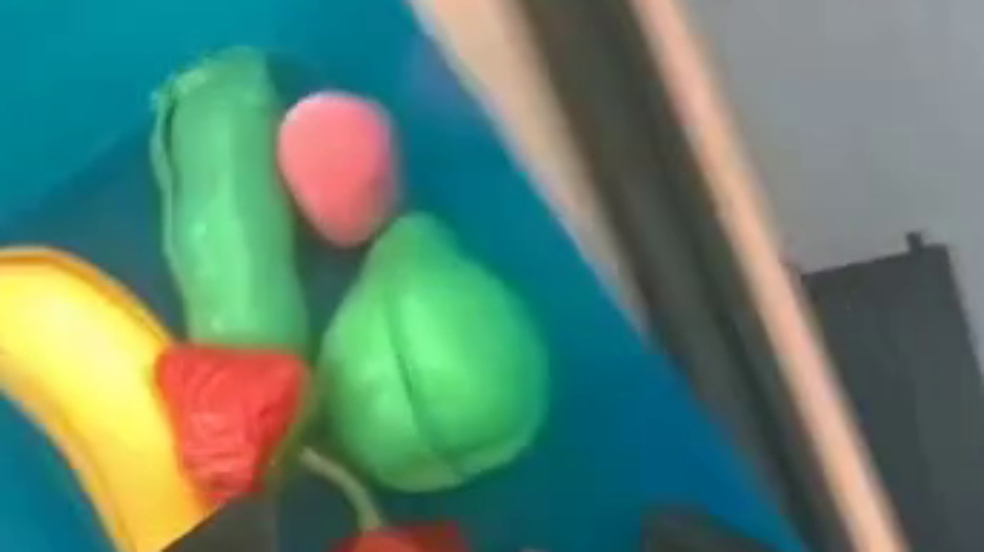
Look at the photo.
The overall length of the cucumber at 224,198 works out to six centimetres.
The estimated width of the green pepper at 433,370 is five centimetres.
The 3D distance between the banana at 67,384 and the cucumber at 224,198 comes to five centimetres.
The physical width of the cucumber at 224,198 comes out to three centimetres.
